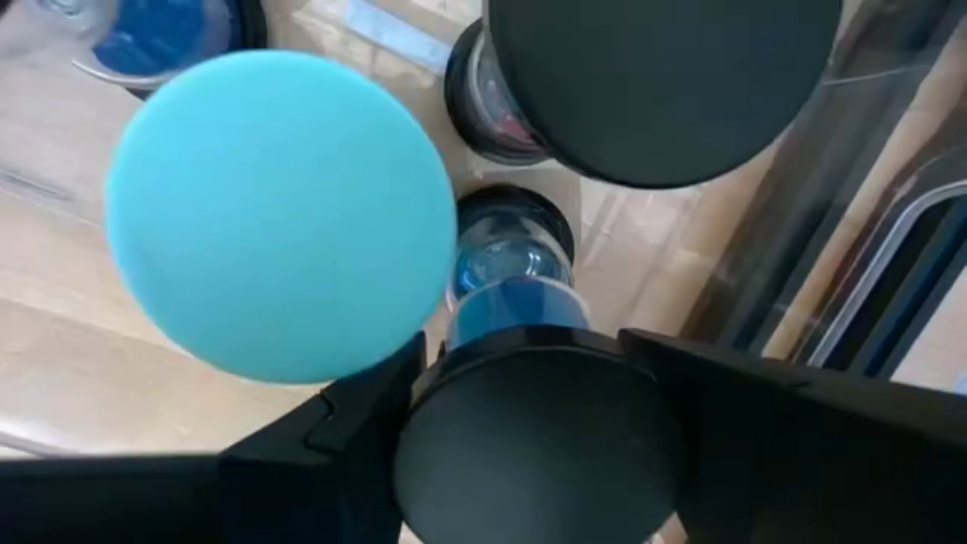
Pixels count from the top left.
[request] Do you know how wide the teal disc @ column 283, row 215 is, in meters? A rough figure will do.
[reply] It measures about 0.04 m.
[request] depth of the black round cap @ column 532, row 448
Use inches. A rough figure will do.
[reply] 3 in.
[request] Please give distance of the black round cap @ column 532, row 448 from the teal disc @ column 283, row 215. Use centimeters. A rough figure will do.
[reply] roughly 5 cm
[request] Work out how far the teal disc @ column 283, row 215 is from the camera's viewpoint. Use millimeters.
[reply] 61 mm.
